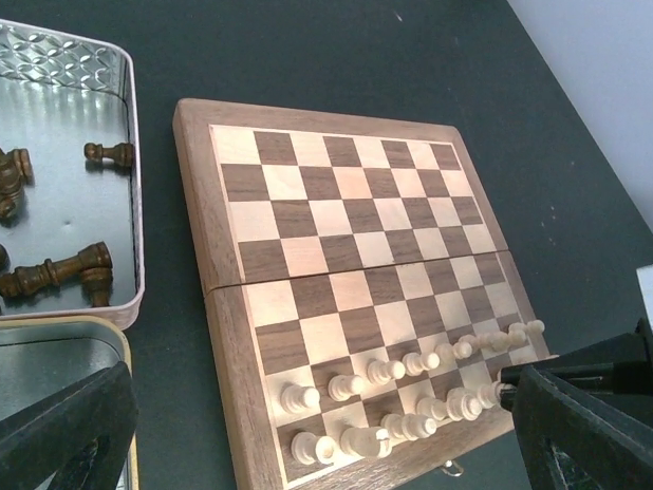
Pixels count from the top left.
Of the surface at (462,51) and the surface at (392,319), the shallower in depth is the surface at (392,319).
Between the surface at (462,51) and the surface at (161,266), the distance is 50.2 cm.
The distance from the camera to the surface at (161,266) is 26.7 cm.
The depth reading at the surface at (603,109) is 68.2 cm.
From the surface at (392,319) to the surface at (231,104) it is 20.2 cm.
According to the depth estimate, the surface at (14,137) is 25.4 cm from the camera.
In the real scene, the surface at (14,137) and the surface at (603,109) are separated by 79.4 cm, point to point.
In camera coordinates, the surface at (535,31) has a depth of 74.0 cm.
